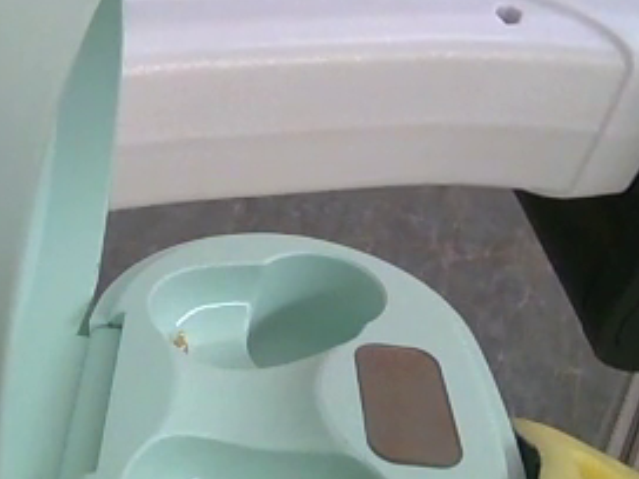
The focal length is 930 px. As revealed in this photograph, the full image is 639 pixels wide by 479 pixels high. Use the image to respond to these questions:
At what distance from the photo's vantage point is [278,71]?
18.9 centimetres

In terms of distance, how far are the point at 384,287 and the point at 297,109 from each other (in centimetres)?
10.4

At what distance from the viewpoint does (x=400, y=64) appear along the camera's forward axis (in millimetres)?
195

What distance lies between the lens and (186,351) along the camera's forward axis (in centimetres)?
9.7

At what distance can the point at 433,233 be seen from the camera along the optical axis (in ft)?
2.094

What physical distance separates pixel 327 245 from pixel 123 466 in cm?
3.9

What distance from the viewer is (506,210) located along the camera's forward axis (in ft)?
2.269

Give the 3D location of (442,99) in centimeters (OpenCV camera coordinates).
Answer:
(2.7, -3.1, 20.4)

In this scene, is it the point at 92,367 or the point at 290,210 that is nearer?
the point at 92,367

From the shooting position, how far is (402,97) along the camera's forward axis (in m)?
0.202

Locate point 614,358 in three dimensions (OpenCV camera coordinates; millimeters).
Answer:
(84, 33, 272)

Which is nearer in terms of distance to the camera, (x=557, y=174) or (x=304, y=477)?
(x=304, y=477)

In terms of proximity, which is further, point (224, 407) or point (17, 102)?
point (224, 407)

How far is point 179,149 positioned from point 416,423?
0.422ft

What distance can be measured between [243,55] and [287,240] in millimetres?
89

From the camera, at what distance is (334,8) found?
0.195 metres

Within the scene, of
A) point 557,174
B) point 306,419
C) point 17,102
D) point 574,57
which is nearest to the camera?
point 17,102

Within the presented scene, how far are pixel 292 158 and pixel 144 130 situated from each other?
0.035m

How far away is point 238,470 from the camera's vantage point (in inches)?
3.14

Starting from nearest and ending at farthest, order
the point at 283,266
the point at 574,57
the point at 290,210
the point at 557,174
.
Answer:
the point at 283,266 < the point at 574,57 < the point at 557,174 < the point at 290,210

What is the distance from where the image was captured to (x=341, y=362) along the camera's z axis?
0.088 meters

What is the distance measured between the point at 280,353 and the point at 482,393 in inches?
1.02

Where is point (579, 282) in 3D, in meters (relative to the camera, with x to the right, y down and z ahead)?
(0.074, 0.012, 0.269)
